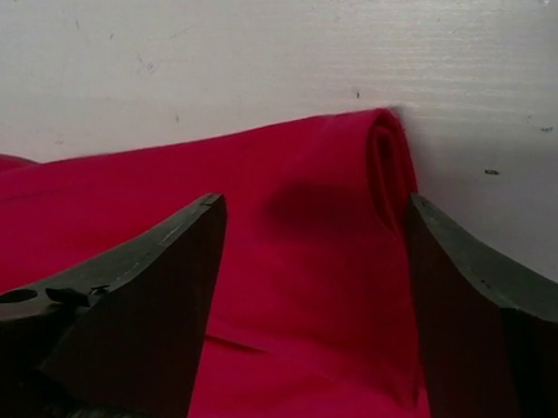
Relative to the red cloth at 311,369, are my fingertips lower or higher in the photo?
Higher.

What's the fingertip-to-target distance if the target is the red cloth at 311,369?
Around 10 centimeters.

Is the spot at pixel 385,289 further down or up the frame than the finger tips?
Down.

